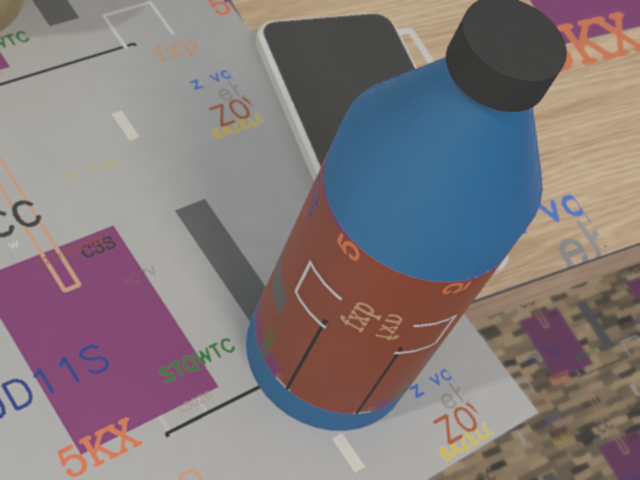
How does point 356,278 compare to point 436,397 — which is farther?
point 436,397

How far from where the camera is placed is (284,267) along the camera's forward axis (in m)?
0.410

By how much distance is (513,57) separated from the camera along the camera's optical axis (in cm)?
31.9

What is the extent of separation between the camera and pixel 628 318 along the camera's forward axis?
160.2 centimetres

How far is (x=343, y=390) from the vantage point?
0.421 m

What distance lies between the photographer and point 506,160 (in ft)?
1.113

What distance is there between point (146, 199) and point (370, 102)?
152 mm

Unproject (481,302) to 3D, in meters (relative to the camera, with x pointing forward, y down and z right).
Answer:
(0.510, 0.026, 0.068)

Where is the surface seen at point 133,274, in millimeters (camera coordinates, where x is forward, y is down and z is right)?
(461, 13, -71)

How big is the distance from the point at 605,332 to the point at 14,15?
47.30 inches

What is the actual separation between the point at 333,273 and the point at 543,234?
17.9cm

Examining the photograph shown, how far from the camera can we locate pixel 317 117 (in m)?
0.520

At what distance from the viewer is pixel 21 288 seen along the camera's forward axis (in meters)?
0.444

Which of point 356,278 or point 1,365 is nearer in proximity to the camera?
point 356,278

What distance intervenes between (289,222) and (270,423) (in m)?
0.091

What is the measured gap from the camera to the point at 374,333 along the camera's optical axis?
15.31 inches

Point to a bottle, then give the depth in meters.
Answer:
[406, 221], 0.345 meters

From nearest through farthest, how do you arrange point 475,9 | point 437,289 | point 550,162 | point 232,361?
point 475,9 → point 437,289 → point 232,361 → point 550,162
